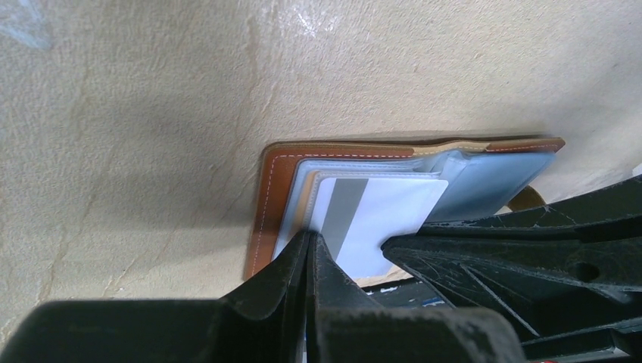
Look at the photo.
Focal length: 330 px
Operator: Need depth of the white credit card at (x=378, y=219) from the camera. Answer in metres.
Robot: 0.151 m.
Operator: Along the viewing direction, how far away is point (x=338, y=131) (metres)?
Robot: 0.115 m.
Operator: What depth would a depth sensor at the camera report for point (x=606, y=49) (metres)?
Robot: 0.133 m.
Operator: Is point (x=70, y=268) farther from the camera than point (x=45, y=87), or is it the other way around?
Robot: Point (x=70, y=268).
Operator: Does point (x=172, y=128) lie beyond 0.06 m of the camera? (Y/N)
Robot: Y.
